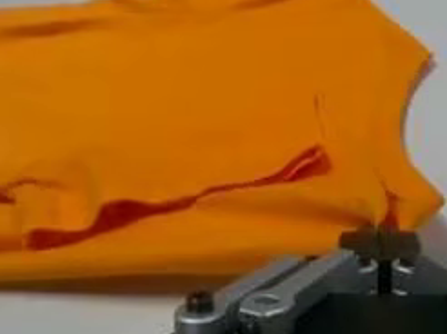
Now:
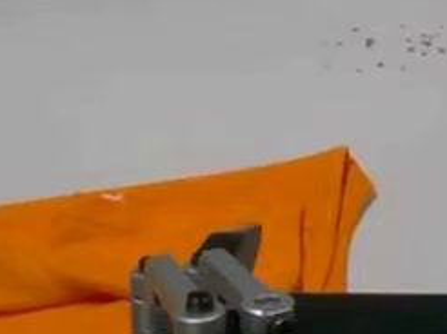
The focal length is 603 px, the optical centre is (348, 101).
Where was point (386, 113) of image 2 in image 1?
[442, 22]
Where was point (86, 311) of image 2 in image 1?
[107, 229]
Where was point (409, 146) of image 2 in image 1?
out of view
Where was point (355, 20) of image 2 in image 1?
out of view
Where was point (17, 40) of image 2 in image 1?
out of view
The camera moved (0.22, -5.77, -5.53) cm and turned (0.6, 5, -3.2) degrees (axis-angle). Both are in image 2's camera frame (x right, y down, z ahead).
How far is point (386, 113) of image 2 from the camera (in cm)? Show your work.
Same point in image 1: (442, 22)
Lens distortion: small
Without the rotation = (442, 22) rotated by (-0.6, -5, 3.2) degrees = (393, 33)
Disparity in y = 33 - 113 = -80 px
Pixels from centre = 33 - 101 = -68 px
Depth = (focal length * move down - pixels from centre * move ahead) / disparity = (603 * (-5.77) - (-68) * (-5.53)) / (-80) = (-3479.31 - 376.04) / (-80) = -3855.35 / (-80) = 48.2 cm
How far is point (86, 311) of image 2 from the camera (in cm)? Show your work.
Same point in image 1: (107, 229)
Lens distortion: small
Without the rotation = (107, 229) rotated by (-0.6, -5, 3.2) degrees = (36, 225)
Disparity in y = 225 - 311 = -86 px
Pixels from centre = 225 - 101 = 124 px
Depth = (focal length * move down - pixels from centre * move ahead) / disparity = (603 * (-5.77) - 124 * (-5.53)) / (-86) = (-3479.31 - (-685.72)) / (-86) = -2793.59 / (-86) = 32.5 cm
